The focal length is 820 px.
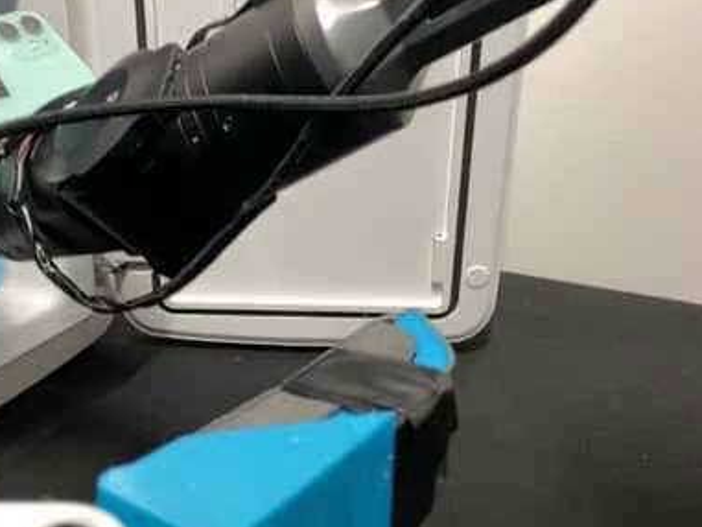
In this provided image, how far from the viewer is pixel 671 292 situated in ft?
2.230

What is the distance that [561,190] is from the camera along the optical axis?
0.693 m

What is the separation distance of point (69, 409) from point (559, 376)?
31.1 cm

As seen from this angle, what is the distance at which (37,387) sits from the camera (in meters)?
0.513

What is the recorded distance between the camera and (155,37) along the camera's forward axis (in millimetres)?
494

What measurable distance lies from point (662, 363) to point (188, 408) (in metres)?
0.315

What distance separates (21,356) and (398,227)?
251mm

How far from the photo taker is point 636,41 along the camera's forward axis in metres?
0.621

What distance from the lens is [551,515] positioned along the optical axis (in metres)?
0.421

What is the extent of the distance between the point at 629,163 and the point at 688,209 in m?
0.056

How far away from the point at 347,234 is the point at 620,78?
0.837 ft

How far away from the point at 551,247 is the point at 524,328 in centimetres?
12.1

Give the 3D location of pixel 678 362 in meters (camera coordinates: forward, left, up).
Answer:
(0.575, -0.218, -0.066)

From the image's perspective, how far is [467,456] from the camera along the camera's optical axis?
1.521 ft

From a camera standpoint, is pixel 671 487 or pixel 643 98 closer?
pixel 671 487

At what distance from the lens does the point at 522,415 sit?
504 mm

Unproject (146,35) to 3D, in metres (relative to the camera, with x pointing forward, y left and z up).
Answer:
(0.494, 0.125, 0.139)

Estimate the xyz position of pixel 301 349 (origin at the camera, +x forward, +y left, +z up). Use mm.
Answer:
(570, 35, -60)

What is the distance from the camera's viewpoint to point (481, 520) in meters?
0.414
